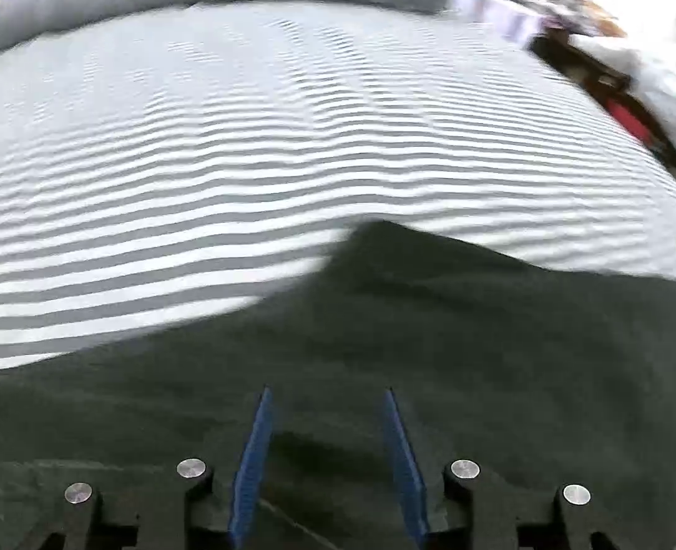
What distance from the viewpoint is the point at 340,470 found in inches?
5.54

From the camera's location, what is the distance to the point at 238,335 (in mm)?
172

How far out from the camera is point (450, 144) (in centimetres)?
33.3

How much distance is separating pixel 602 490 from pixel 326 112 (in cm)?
35.9

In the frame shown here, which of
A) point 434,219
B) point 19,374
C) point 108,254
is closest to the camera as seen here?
point 19,374

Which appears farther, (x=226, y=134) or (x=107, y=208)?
(x=226, y=134)

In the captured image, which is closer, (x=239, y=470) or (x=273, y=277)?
(x=239, y=470)

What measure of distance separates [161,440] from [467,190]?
0.27 meters

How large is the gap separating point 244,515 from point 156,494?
0.02 meters

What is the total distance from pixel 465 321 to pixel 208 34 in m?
0.54

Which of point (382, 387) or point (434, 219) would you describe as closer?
point (382, 387)

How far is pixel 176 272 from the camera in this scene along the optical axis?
7.68 inches

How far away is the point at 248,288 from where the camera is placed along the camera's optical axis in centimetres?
19.6

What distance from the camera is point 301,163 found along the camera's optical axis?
27.6cm

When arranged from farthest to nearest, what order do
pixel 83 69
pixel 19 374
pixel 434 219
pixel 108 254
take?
pixel 83 69
pixel 434 219
pixel 108 254
pixel 19 374

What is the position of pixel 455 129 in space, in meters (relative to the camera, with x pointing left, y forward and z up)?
(-0.119, 0.357, 0.147)

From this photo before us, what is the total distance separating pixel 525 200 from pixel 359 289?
0.627 ft

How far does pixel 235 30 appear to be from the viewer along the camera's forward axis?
1.614 ft

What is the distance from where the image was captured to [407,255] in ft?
0.70

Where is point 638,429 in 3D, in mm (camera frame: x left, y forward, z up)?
(-188, 168, -92)

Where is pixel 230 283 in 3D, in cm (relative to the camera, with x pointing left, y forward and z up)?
(5.6, 19.6, -0.4)

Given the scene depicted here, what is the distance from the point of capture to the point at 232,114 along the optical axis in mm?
311

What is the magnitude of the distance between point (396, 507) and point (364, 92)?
0.38 m
